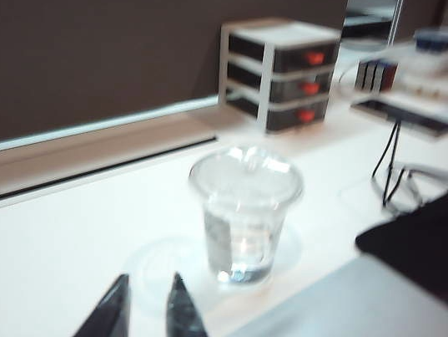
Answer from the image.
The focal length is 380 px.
how far is the cup near (246, 186) in front of gripper along the direction its pointing
1: 0.185 metres
2: 0.087 metres
3: 0.395 metres
4: 0.041 metres
-> 1
Left or right of the gripper: the cup near (246, 186)?
1: right
2: left
-> 1
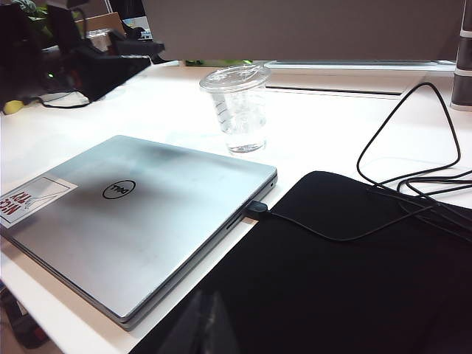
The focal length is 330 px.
how far is the laptop near (125, 217) in front of gripper along the direction its pointing
1: 0.051 metres
2: 0.106 metres
3: 0.218 metres
-> 3
Left or right of the gripper: the laptop near (125, 217)?
1: right
2: left
-> 2
